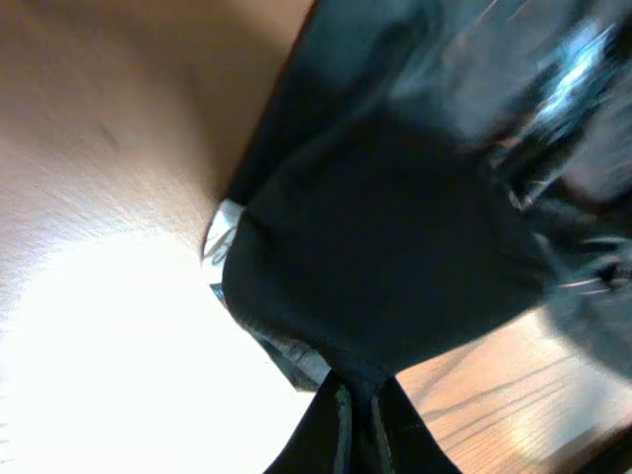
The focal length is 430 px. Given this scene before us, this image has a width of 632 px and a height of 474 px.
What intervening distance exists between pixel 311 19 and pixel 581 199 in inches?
9.54

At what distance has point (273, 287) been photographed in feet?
0.69

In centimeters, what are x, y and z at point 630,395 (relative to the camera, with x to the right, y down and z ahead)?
(33.0, 16.8, 41.3)

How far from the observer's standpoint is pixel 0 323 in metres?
0.17

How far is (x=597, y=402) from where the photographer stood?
1.261ft

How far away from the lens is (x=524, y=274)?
285 mm

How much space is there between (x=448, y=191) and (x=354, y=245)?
0.07 metres

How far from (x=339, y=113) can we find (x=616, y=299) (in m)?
0.32

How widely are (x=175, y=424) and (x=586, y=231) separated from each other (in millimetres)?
311

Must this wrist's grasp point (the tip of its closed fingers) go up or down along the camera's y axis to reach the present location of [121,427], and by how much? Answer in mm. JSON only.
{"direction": "down", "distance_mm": 51}

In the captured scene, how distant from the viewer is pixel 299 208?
212mm

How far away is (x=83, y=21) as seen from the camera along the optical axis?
16.3cm

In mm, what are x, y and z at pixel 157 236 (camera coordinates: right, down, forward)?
(-66, 0, 188)

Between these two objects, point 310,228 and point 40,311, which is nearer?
point 40,311

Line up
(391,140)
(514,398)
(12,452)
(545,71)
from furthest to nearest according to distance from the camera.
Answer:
(514,398) → (545,71) → (391,140) → (12,452)

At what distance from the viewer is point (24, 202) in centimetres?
16.7

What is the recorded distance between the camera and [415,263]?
243 mm

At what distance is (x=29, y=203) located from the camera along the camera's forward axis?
0.17 meters

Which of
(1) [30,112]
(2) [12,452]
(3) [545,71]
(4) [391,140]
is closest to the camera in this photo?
(1) [30,112]

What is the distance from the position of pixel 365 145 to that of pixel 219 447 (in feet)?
0.56

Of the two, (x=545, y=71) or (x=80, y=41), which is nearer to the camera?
(x=80, y=41)

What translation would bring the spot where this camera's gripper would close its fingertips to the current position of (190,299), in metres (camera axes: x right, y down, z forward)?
(-0.065, -0.006, 0.105)

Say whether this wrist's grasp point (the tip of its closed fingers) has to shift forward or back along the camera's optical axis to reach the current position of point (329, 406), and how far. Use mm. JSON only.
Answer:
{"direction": "back", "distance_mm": 22}

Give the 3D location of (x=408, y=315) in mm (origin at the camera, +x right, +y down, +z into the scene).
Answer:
(55, 46, 247)

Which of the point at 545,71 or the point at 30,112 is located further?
the point at 545,71

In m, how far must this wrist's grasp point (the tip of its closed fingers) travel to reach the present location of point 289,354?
0.13

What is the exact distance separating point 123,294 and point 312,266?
0.09 meters
